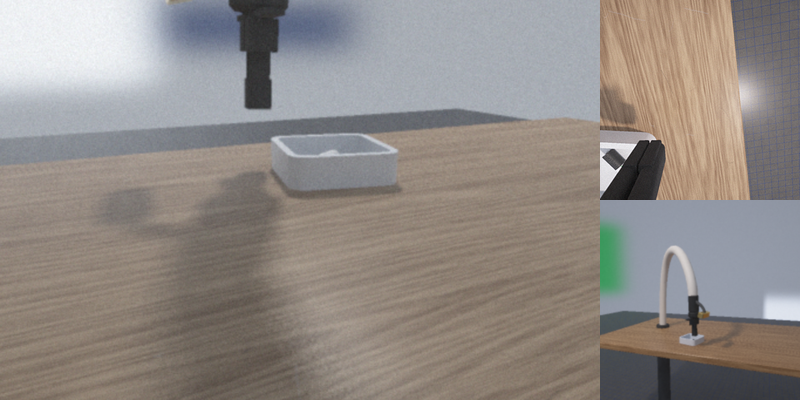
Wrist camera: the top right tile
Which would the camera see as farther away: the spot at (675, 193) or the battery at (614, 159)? The spot at (675, 193)
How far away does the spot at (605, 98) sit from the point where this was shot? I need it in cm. 14.6 cm
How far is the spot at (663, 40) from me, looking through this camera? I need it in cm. 14.0 cm
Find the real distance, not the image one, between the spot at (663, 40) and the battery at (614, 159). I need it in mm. 153 mm
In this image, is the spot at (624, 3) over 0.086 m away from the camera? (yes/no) Yes
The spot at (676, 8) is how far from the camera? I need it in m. 0.135 m
